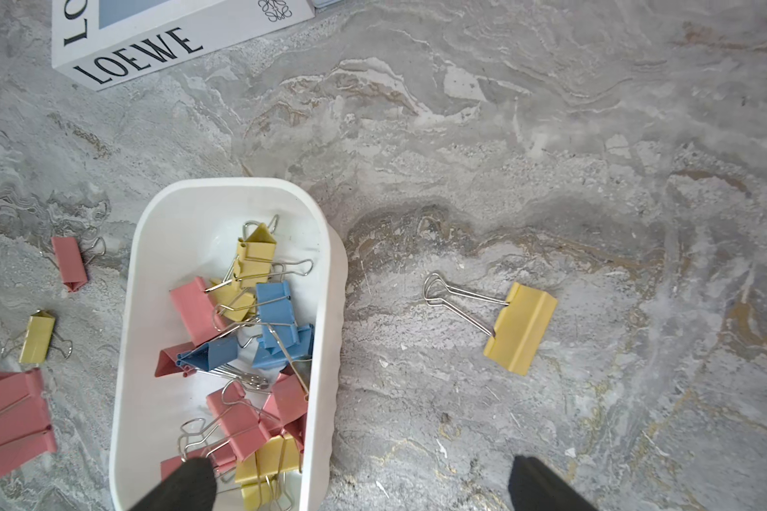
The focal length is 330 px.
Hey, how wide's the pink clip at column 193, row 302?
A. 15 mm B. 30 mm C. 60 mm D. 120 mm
B. 30 mm
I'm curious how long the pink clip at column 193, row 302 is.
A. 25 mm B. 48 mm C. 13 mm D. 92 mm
B. 48 mm
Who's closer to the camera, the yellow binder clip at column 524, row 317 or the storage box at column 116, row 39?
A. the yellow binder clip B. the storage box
A. the yellow binder clip
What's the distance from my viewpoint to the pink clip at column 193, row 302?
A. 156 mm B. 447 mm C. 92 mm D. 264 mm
D. 264 mm
